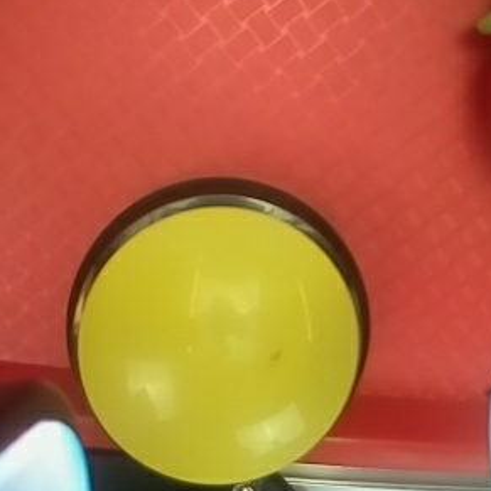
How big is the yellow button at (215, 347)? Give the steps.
Physical size ~ 7.1 cm
Endpoints: (118, 444), (318, 245)
Size in pixels = sqrt((318 - 118)**2 + (444 - 245)**2) = 282 px
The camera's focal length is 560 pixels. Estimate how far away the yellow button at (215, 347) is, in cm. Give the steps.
Depth = focal length * physical size / size in pixels = 560 * 7.1 / 282 = 14.1 cm
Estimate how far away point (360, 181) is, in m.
0.174
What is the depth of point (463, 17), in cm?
16.7
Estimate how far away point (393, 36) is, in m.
0.167
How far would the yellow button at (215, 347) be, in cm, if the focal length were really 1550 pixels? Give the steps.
Depth = focal length * physical size / size in pixels = 1550 * 7.1 / 282 = 39.0 cm
